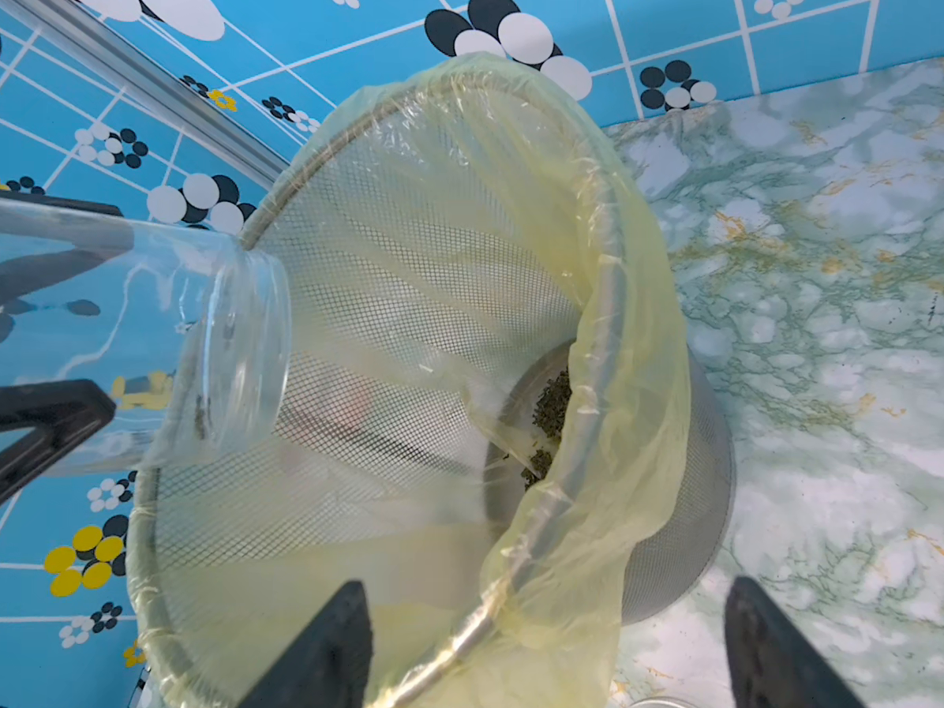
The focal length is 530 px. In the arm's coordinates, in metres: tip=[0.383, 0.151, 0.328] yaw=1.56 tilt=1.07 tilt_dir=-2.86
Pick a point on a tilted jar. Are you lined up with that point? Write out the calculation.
Tilted jar: at (55, 336)
Spot straight below the gripper: (769, 639)
Error right in the image ≈ -0.145 m
Error up in the image ≈ 0.068 m
Image right, in the arm's axes = (cos(yaw), sin(yaw)) = (cos(1.56), sin(1.56)) = (0.011, 1.000)
Image up, in the arm's axes = (-sin(yaw), cos(yaw)) = (-1.000, 0.011)
Move = error right * image right + error up * image up = -0.145 * (0.011, 1.000) + 0.068 * (-1.000, 0.011) = (-0.070, -0.144) m
Goal = tip + move = (0.383, 0.151) + (-0.070, -0.144) = (0.313, 0.007) m
Length of the move = sqrt((-0.070)^2 + (-0.144)^2) = 0.160 m
Lined up (within 0.02 m)? 0.160 >= 0.02, so no
